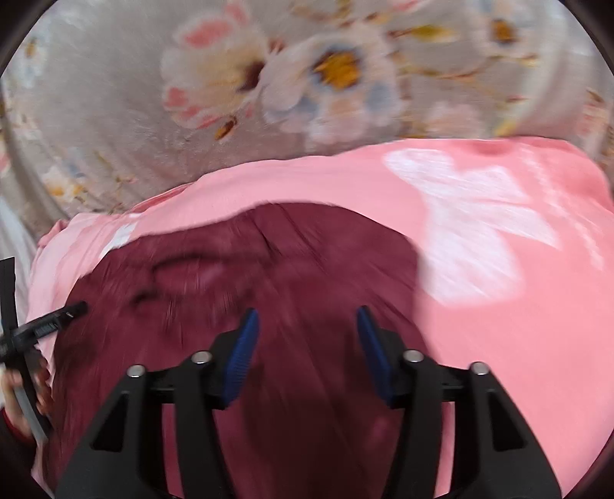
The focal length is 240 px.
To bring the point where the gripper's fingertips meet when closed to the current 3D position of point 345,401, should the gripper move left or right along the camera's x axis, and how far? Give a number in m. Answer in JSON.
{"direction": "right", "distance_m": 0.024}

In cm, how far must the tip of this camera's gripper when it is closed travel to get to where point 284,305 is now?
5.7

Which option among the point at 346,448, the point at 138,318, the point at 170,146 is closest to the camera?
the point at 346,448

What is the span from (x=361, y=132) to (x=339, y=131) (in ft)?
0.124

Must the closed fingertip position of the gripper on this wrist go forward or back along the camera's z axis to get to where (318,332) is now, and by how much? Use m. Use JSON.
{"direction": "forward", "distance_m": 0.031}

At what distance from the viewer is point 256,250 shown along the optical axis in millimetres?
231

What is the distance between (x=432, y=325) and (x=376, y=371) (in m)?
0.114

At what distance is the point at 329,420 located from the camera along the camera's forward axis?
0.122 meters

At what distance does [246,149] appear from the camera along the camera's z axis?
37.3 centimetres

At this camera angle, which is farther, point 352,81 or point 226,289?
point 352,81

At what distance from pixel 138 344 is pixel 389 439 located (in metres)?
0.268

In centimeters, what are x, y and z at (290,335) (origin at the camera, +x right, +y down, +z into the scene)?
(-1.2, 6.3, 16.6)

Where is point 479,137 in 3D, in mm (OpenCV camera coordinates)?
(322, -208, 313)

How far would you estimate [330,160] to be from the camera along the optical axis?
370 mm

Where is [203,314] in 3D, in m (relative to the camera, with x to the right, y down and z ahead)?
(-0.097, 0.061, 0.201)

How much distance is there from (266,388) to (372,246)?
14.7 cm

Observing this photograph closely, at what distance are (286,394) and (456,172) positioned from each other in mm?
355

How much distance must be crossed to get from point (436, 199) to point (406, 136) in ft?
0.544

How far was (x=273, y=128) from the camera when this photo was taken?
0.341 meters

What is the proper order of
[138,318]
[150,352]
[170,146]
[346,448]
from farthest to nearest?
[170,146] → [138,318] → [150,352] → [346,448]

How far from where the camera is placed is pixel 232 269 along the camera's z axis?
224 millimetres

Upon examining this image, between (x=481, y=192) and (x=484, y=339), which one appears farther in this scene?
(x=481, y=192)

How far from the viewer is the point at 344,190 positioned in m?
0.304

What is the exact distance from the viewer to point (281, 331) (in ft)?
0.559

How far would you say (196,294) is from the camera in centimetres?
22.4

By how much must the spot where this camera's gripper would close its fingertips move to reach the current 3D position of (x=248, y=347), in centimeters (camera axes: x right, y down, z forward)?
(-2.8, 0.9, -3.0)

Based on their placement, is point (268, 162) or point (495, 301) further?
point (268, 162)
